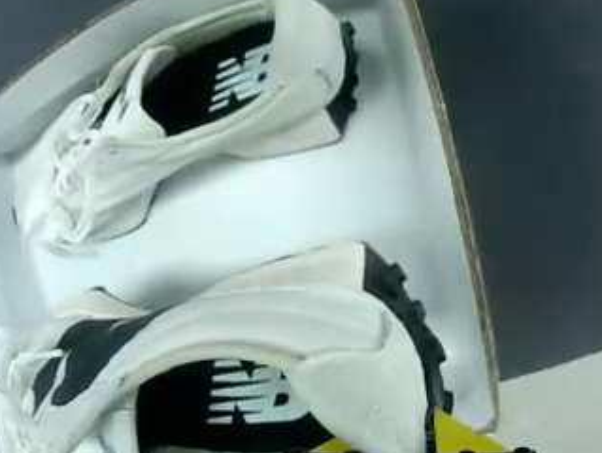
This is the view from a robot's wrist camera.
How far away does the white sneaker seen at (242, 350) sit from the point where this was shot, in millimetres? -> The camera is 99 millimetres from the white sneaker seen at (242, 350).
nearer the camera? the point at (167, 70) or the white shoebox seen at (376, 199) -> It's the point at (167, 70).
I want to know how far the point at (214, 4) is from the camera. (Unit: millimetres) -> About 207 millimetres from the camera.
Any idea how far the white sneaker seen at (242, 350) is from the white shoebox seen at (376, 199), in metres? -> About 0.188 metres.
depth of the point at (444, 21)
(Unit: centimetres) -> Depth: 25.8 centimetres.
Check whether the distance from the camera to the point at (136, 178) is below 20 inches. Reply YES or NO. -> YES
